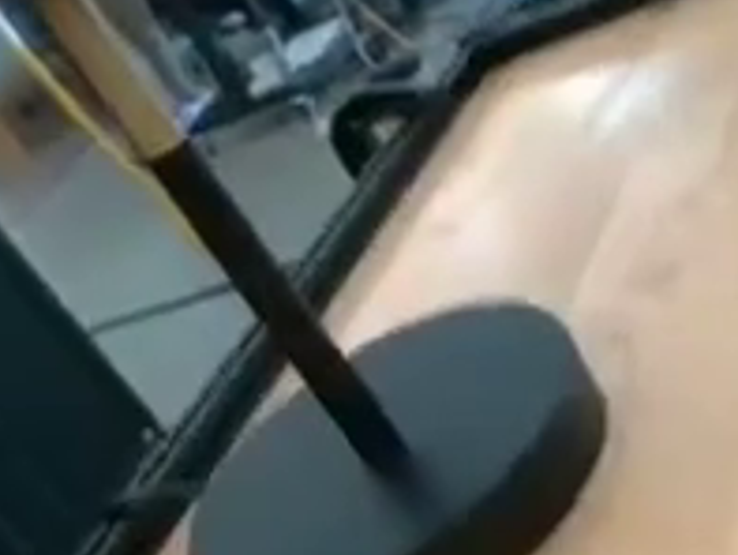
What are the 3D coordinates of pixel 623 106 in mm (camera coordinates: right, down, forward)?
(131, -86, 625)

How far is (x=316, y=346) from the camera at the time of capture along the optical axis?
0.396 m

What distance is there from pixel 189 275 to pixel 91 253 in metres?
0.879

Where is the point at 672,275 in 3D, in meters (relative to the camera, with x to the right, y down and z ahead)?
(0.115, -0.001, 0.455)

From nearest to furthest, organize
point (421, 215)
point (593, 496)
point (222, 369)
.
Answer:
point (593, 496) → point (222, 369) → point (421, 215)

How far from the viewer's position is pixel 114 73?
1.180ft

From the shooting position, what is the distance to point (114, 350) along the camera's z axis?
331.6 cm

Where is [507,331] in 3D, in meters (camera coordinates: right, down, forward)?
(0.050, 0.020, 0.429)

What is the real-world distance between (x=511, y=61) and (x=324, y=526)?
47.1cm

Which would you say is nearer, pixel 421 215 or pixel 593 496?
pixel 593 496

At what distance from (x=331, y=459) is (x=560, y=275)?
0.464 ft

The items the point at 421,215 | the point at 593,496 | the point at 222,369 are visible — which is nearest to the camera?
the point at 593,496

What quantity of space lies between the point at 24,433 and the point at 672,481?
2.181 m

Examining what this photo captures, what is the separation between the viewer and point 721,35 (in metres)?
0.637

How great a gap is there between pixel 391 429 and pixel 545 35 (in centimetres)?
43.4

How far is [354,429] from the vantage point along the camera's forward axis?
0.407 m

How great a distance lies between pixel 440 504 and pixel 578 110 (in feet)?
1.134

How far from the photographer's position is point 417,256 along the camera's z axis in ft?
2.013

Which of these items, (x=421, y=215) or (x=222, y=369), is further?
(x=421, y=215)

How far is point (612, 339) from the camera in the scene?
443 millimetres

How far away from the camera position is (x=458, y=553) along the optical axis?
354 mm

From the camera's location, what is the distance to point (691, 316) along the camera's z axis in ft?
1.396
